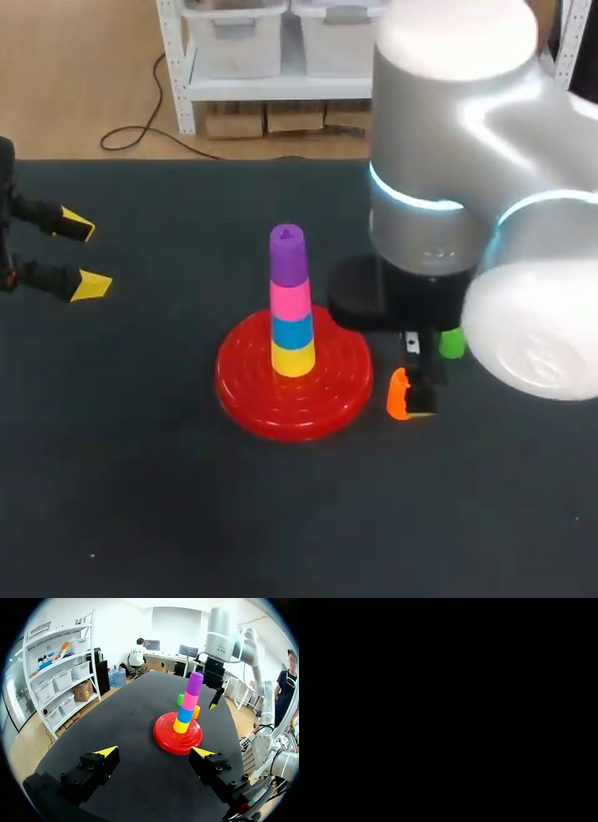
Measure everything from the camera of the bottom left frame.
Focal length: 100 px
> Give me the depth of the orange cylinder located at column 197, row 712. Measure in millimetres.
374 millimetres.
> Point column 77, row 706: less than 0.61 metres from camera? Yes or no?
No.
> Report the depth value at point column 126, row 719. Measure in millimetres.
365 millimetres.
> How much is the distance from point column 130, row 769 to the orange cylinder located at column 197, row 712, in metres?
0.319 metres.
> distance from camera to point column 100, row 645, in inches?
64.9 inches.
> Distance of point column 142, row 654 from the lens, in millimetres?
2191 millimetres.
